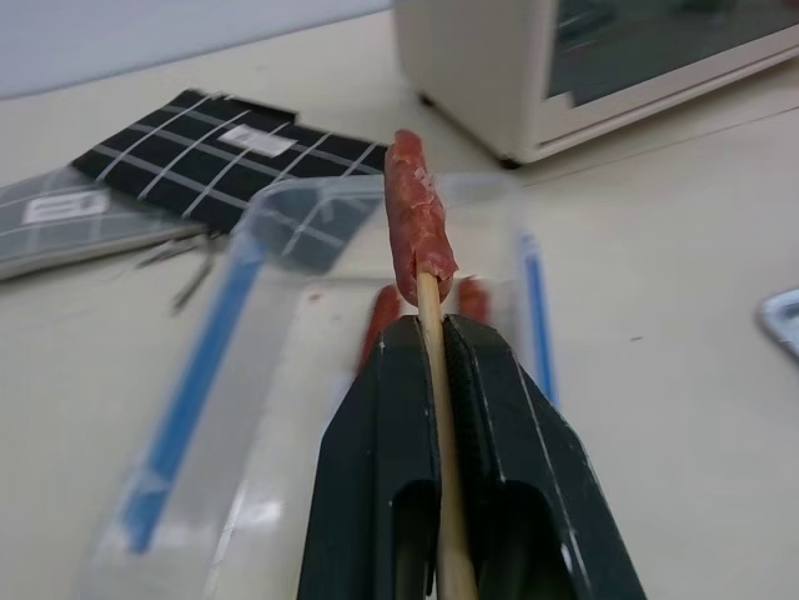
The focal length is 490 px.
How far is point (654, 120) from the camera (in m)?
0.359
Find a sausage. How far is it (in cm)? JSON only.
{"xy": [418, 226], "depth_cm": 11.8}
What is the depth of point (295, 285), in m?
0.288
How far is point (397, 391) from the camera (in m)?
0.069
